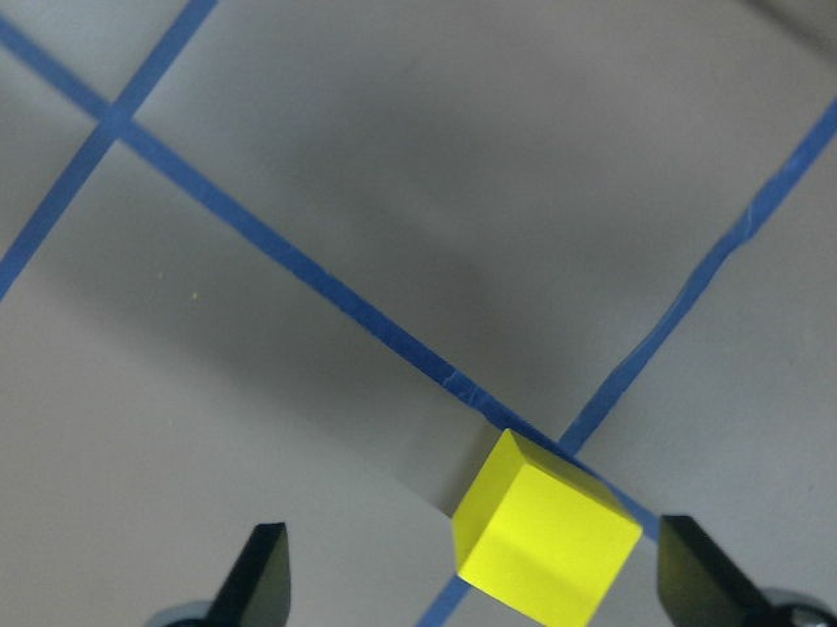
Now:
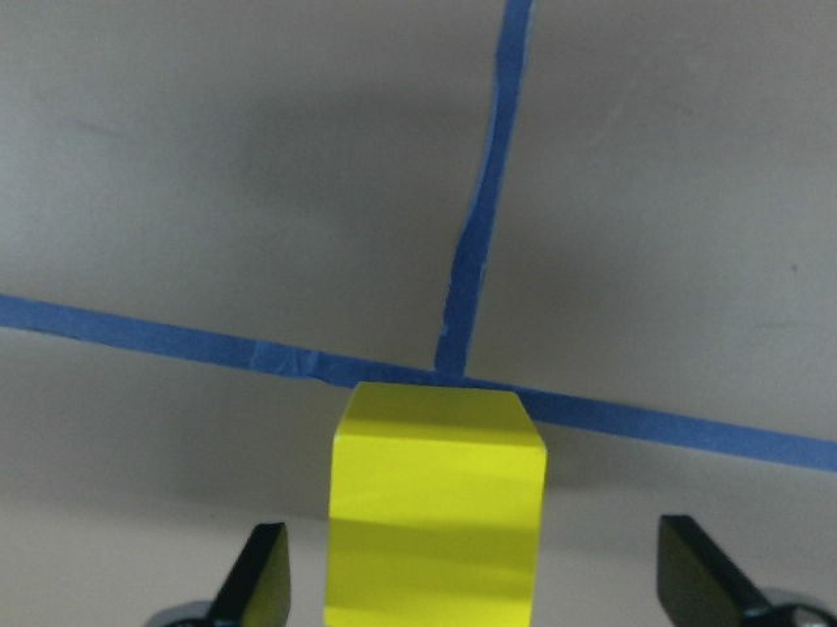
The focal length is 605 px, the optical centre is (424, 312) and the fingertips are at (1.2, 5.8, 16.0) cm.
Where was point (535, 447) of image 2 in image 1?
[636, 525]
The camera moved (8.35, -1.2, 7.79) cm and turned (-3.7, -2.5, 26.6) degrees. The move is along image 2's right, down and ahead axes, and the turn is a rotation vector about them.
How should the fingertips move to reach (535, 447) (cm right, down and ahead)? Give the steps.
Match in image 1: (636, 525)
Lens distortion: small
Corrected for the turn = (636, 525) rotated by (3.7, 2.5, -26.6) degrees = (727, 364)
Shift in x = 727 − 535 = 192 px
Pixels from centre = 727 − 424 = 303 px
Depth = (focal length × move right − pixels from centre × move ahead) / shift = (605 × 8.35 − 303 × 7.79) / 192 = (5051.75 − 2360.37) / 192 = 2691.38 / 192 = 14.0 cm
Right of the camera = (x − centre x) × depth / focal length = (535 − 424) × 14.0 / 605 = 2.6 cm
Down from the camera = (y − centre y) × depth / focal length = (447 − 312) × 14.0 / 605 = 3.1 cm
From the fingertips = (right, down, depth) − fingertips = (2.6, 3.1, 14.0) − (1.2, 5.8, 16.0) = (1.4, -2.7, -2.0) cm
Between the fingers? no
